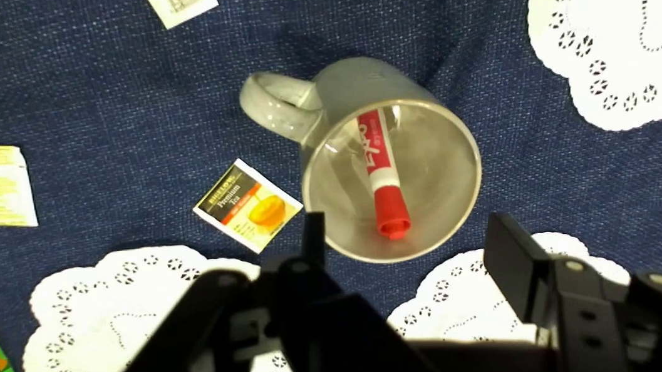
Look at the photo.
[INFO] the surface at (396, 66) distance from viewpoint: 315 millimeters
[INFO] the surface at (354, 262) distance from viewpoint: 387 millimeters
[INFO] the surface at (401, 221) distance from viewpoint: 222 millimeters
